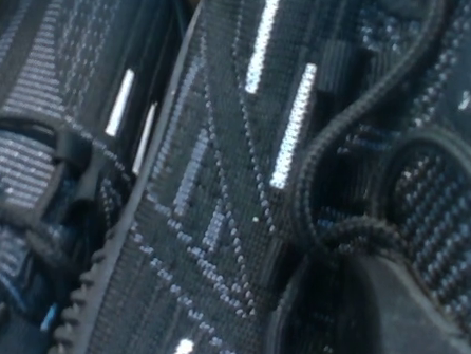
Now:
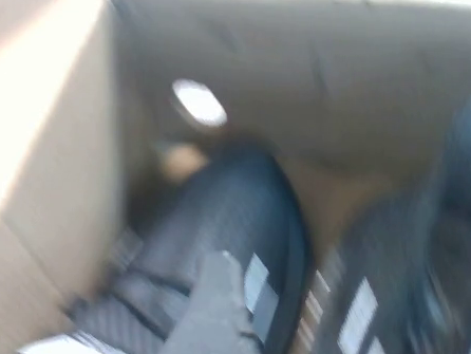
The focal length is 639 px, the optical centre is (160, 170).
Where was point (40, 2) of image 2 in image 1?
out of view
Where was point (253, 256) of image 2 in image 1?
[122, 65]
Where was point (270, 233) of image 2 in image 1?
[143, 28]
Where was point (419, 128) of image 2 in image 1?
out of view
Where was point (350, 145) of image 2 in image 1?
out of view
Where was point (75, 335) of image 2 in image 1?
out of view
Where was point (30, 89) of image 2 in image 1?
out of view
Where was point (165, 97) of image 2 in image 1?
out of view
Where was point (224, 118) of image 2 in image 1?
out of view
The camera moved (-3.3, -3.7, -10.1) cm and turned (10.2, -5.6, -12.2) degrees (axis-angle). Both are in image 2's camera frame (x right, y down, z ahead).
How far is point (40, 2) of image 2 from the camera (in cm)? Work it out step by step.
In image 1: out of view, so can't triangulate
Depth: about 36.0 cm
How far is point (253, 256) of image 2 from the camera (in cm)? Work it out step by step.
In image 1: (122, 65)
Lens distortion: small
Corrected for the turn = (122, 65) rotated by (-10.2, 5.6, 12.2) degrees = (195, 180)
Shift in y = 180 - 256 = -76 px
Pixels from centre = 180 - 170 = 10 px
Depth = (focal length * move down - pixels from centre * move ahead) / shift = (639 * (-3.7) - 10 * (-10.1)) / (-76) = (-2364.3 - (-101)) / (-76) = -2263.3 / (-76) = 29.8 cm
